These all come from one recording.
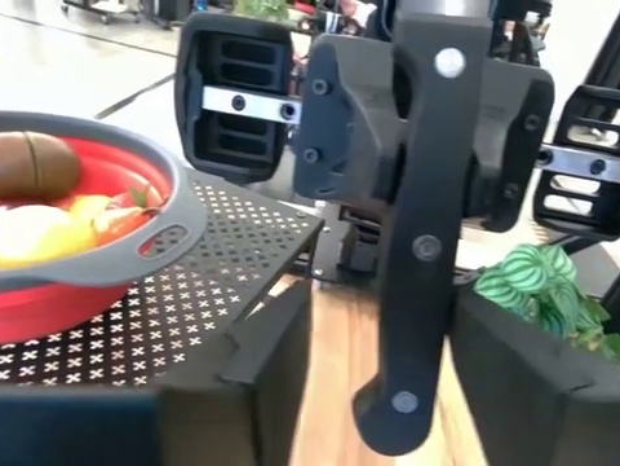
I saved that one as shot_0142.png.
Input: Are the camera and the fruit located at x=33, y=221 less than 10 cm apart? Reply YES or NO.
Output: NO
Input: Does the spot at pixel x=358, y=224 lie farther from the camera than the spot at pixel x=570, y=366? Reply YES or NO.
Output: YES
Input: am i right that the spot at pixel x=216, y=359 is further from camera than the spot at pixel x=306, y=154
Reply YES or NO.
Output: NO
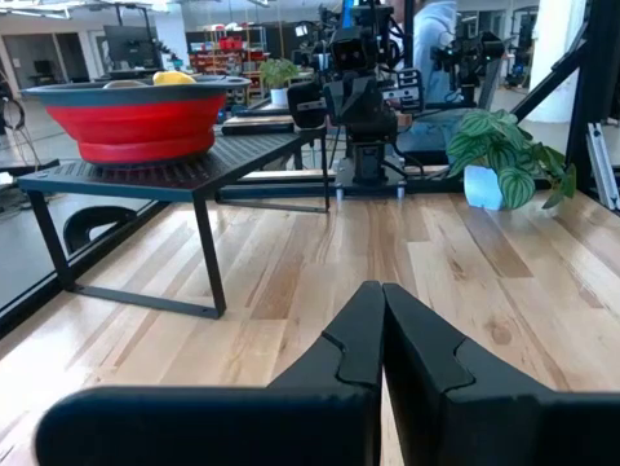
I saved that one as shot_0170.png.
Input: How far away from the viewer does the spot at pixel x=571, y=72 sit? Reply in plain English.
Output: The distance between the lens and the spot at pixel x=571, y=72 is 63.5 cm.
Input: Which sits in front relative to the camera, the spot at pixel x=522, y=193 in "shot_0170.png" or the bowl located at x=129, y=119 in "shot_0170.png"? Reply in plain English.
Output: Of the bowl located at x=129, y=119 in "shot_0170.png" and the spot at pixel x=522, y=193 in "shot_0170.png", the one nearer the lens is the bowl located at x=129, y=119 in "shot_0170.png".
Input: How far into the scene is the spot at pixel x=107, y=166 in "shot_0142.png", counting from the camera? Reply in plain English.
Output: Looking through the camera, the spot at pixel x=107, y=166 in "shot_0142.png" is about 33.9 cm away.
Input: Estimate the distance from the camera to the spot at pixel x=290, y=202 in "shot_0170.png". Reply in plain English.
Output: From where the picture was taken, the spot at pixel x=290, y=202 in "shot_0170.png" is about 74.8 cm away.
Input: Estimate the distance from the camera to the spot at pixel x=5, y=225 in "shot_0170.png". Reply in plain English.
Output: The spot at pixel x=5, y=225 in "shot_0170.png" appears at a camera distance of 341.5 cm.
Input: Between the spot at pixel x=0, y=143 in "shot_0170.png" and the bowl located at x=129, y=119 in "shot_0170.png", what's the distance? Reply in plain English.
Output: The vector from the spot at pixel x=0, y=143 in "shot_0170.png" to the bowl located at x=129, y=119 in "shot_0170.png" has a length of 502.3 cm.
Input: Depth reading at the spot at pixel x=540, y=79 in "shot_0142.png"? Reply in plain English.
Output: The scene depth at the spot at pixel x=540, y=79 in "shot_0142.png" is 13.6 cm.
